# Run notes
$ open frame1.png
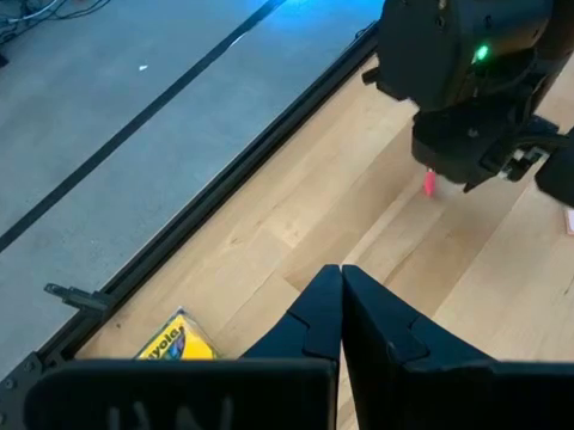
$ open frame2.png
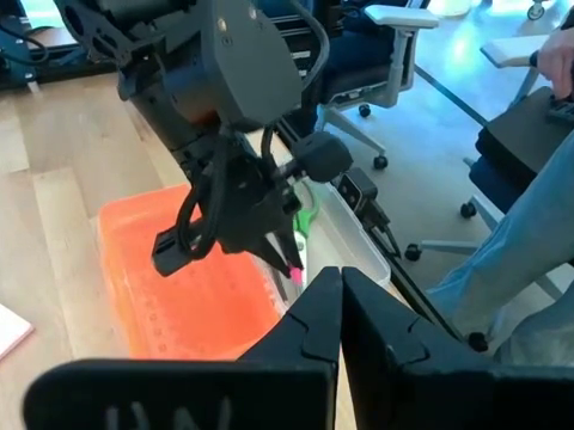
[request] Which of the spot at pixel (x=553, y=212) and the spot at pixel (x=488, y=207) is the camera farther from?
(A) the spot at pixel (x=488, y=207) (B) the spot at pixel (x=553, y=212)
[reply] A
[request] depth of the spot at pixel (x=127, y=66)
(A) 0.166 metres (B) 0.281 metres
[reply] B
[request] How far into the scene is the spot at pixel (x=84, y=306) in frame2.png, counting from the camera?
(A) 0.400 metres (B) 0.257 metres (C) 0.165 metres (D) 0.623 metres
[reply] A
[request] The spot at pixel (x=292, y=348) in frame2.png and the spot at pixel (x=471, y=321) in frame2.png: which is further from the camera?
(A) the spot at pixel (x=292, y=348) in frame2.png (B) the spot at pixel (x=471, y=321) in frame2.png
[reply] B
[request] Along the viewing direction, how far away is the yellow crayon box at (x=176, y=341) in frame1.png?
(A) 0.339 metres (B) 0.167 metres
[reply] A
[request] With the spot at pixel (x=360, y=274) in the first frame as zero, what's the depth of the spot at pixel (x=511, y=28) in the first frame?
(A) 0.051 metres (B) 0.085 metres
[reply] B
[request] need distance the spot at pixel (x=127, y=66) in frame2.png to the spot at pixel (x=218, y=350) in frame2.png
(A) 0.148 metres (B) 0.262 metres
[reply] B
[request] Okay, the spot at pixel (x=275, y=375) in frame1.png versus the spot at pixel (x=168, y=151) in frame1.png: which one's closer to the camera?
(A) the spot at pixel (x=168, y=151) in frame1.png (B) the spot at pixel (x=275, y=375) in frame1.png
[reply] B
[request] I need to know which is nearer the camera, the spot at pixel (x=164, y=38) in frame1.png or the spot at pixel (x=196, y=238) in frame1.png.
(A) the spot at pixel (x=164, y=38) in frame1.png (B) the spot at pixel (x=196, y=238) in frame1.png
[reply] B
